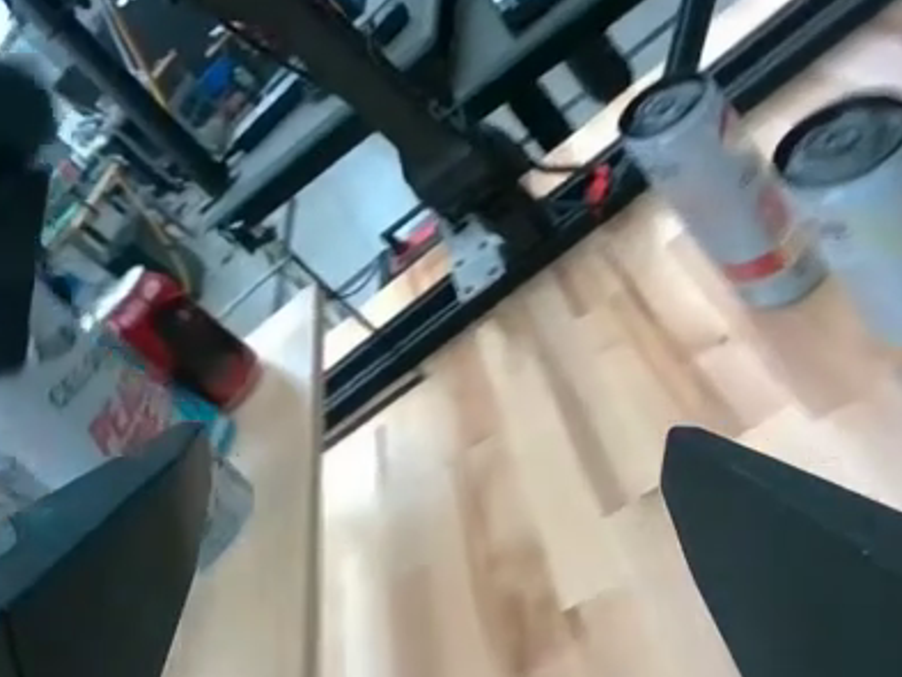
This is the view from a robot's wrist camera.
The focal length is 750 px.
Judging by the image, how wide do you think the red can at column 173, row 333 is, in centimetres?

5.8 cm.

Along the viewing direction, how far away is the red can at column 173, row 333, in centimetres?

55.6 cm.

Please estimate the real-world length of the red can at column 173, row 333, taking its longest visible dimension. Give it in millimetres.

127 mm.

